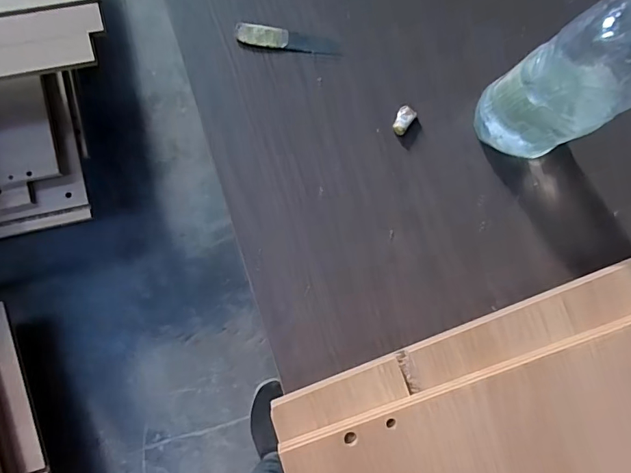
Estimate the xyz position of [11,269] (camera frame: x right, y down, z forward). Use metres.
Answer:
(-0.604, 0.065, 0.912)

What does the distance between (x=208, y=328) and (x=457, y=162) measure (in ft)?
2.518

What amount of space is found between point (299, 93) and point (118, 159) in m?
0.736

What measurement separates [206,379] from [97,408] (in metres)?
0.232

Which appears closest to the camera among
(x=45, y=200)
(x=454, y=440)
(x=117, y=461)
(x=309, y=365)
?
(x=454, y=440)

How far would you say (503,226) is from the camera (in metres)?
0.454

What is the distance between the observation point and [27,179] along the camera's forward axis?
848 millimetres

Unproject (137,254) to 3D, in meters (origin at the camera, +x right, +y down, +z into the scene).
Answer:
(-0.408, 0.041, 1.047)

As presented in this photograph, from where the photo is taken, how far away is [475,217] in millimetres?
453

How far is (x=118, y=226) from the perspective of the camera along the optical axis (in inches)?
40.77

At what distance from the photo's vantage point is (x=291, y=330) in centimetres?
42.7

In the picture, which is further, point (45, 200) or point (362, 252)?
point (45, 200)

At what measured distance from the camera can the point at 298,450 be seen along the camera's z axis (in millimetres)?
333

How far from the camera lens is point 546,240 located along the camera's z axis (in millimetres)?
457

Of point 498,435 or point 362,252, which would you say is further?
point 362,252

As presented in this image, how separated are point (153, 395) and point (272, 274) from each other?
75.0cm

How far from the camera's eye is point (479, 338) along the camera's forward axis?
1.208ft

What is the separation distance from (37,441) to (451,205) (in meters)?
0.895

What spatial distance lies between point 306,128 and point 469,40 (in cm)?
19.1

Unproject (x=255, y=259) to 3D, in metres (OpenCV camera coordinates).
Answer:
(-0.056, 0.021, 0.428)

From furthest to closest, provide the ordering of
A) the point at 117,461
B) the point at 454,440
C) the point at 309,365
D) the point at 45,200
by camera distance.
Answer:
1. the point at 117,461
2. the point at 45,200
3. the point at 309,365
4. the point at 454,440

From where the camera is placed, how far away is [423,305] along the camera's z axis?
0.441 meters

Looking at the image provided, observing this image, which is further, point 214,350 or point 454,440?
point 214,350
